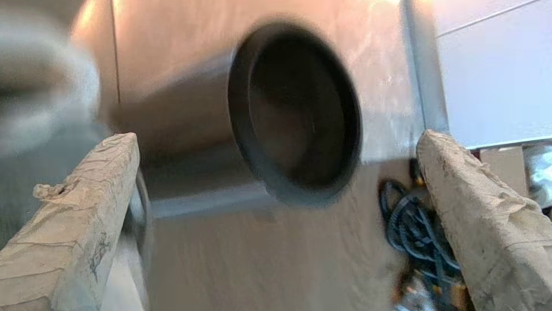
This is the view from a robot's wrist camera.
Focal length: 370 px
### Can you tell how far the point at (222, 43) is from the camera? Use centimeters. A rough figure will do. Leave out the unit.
77

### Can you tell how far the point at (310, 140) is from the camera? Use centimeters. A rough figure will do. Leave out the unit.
46

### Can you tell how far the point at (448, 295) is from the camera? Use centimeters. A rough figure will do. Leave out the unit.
120

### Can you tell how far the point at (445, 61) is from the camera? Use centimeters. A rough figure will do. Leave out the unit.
115

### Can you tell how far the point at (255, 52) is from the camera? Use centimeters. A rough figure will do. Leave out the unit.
35

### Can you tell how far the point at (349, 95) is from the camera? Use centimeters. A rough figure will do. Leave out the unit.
46

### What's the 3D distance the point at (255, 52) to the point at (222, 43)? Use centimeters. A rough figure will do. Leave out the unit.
44

